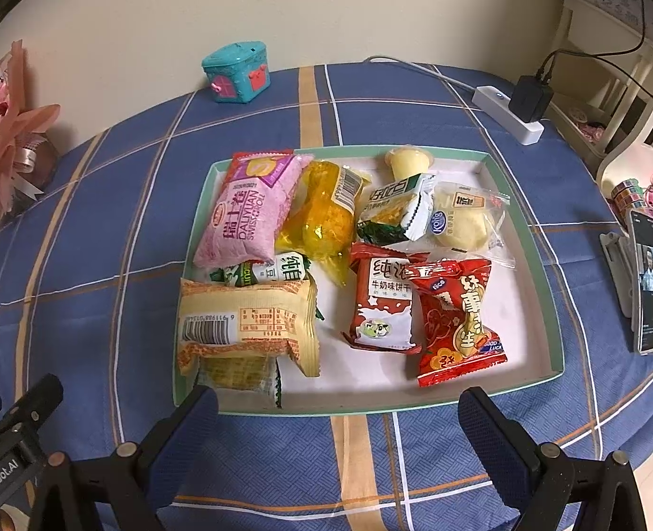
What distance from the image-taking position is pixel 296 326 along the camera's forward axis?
0.162 meters

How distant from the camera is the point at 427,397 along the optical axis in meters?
0.183

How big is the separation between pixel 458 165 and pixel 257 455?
324 mm

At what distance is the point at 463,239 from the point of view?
0.192 m

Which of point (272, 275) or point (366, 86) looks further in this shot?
point (366, 86)

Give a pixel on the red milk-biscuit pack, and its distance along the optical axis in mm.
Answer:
(383, 307), 190 mm

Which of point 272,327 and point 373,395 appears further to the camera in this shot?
point 373,395

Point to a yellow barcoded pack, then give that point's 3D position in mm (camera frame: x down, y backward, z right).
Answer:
[245,329], at (34, -153, -45)

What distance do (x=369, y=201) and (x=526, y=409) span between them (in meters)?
0.214

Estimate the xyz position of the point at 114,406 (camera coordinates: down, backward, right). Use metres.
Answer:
(0.118, -0.187, -0.193)

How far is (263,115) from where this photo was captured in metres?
0.352

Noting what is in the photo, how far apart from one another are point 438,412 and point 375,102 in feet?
1.230

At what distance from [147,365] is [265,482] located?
0.137 metres

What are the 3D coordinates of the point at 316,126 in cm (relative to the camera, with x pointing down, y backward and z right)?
(-17.1, -32.9, -1.3)

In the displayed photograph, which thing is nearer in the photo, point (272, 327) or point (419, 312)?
point (272, 327)

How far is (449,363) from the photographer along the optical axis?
17.4cm

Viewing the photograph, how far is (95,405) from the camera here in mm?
187

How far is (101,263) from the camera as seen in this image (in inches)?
10.30

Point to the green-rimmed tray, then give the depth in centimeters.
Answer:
(535, 271), 20.3 centimeters

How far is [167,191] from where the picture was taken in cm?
29.9
